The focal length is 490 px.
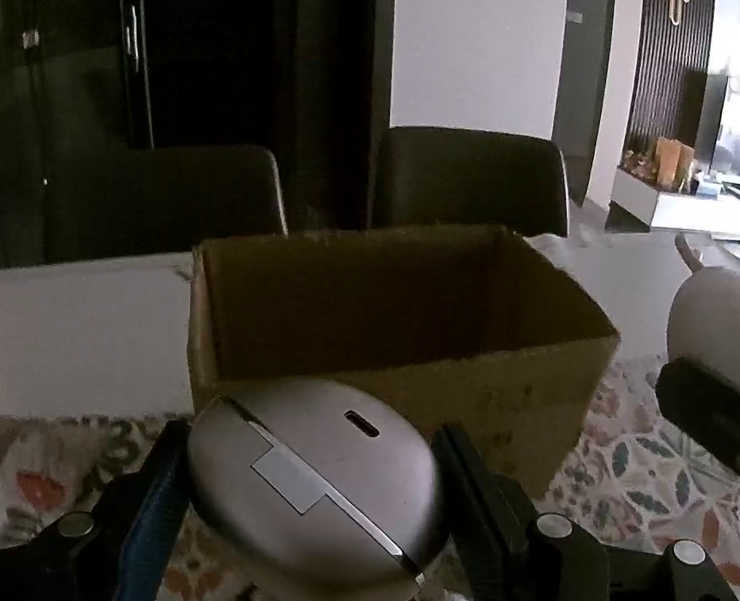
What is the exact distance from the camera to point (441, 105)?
1.422 m

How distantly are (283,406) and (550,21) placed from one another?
5.499 ft

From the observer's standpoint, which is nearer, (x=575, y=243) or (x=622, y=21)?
(x=575, y=243)

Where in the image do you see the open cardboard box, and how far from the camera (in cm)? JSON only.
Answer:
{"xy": [399, 316], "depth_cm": 37.9}

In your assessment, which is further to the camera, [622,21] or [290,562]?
[622,21]

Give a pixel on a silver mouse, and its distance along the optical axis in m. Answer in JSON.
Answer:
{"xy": [314, 495], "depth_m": 0.085}

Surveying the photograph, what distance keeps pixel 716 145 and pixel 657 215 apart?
3.144 ft

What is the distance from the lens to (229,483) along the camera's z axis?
86mm

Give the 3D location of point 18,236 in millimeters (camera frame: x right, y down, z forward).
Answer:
(-1235, -237, 1396)

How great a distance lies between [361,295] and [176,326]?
0.229m

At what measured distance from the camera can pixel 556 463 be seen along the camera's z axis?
301mm

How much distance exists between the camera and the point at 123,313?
0.491m

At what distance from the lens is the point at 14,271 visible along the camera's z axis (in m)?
0.551

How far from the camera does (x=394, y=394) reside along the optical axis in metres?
0.216

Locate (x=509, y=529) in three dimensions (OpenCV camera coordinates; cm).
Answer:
(2.4, 3.8, 7.4)

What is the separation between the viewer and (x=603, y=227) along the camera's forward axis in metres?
2.758

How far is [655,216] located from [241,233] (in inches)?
96.38

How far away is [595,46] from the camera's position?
260.5 centimetres

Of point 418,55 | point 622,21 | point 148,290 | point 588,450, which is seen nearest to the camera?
point 588,450
